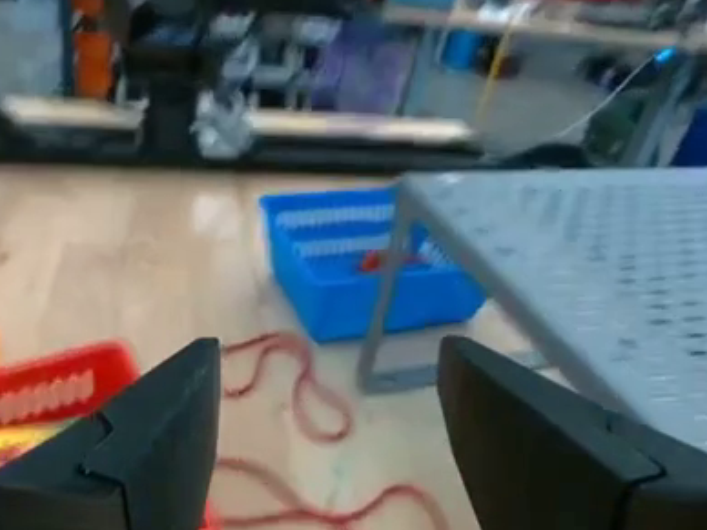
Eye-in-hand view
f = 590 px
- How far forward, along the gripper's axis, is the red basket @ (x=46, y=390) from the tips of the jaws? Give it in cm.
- Roughly 13.2 centimetres
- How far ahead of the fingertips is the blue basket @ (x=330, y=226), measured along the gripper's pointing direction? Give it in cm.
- Roughly 33.6 centimetres
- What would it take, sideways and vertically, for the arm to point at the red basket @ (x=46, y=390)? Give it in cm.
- Left by 11.3 centimetres, down by 9.4 centimetres
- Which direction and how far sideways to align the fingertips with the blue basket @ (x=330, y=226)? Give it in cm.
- Right by 3.4 centimetres
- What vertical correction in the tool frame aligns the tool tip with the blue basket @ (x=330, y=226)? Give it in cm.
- Down by 8.0 centimetres
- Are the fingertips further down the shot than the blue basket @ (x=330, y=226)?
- Yes
